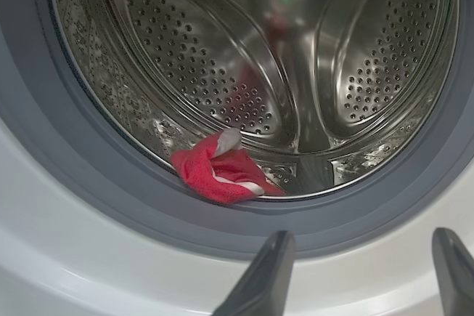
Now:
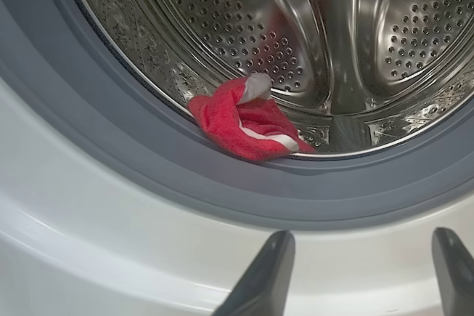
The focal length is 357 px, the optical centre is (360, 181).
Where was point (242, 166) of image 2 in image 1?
[219, 209]
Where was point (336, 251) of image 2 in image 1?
[298, 276]
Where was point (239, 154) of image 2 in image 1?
[213, 199]
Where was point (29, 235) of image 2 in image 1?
[42, 274]
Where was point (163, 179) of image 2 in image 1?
[156, 224]
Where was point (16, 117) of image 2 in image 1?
[41, 182]
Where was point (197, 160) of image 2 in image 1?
[182, 206]
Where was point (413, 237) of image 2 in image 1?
[360, 262]
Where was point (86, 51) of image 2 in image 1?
[92, 126]
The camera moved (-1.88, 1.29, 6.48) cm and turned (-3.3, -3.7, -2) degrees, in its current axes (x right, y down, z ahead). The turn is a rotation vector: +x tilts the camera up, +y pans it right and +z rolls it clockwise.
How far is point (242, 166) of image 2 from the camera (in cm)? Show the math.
Same point in image 1: (219, 209)
Lens distortion: small
With the camera's turn undone = (219, 209) rotated by (3.3, 3.7, 2) degrees = (245, 184)
Parallax in y = 184 − 166 = 18 px
Pixels from centre = 184 − 181 = 3 px
Depth = (focal length × move down − pixels from centre × move ahead) ÷ parallax = (357 × 1.29 − 3 × 6.48) ÷ 18 = (460.53 − 19.44) ÷ 18 = 441.09 ÷ 18 = 24.5 cm
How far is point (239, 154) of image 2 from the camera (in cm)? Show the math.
Same point in image 1: (213, 199)
Lens distortion: small
With the camera's turn undone = (213, 199) rotated by (3.3, 3.7, 2) degrees = (239, 174)
Parallax in y = 174 − 154 = 20 px
Pixels from centre = 174 − 181 = -7 px
Depth = (focal length × move down − pixels from centre × move ahead) ÷ parallax = (357 × 1.29 − (-7) × 6.48) ÷ 20 = (460.53 − (-45.36)) ÷ 20 = 505.89 ÷ 20 = 25.3 cm
